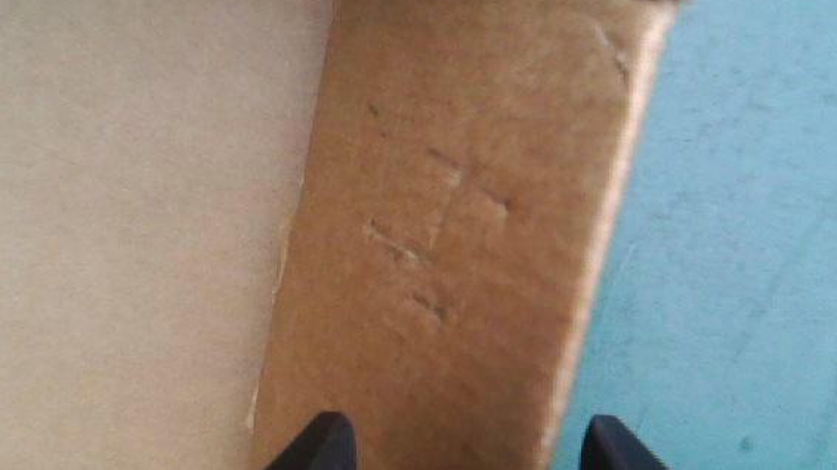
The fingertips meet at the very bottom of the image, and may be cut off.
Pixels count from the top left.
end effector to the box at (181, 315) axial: 8 cm.
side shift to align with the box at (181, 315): 8 cm to the left.
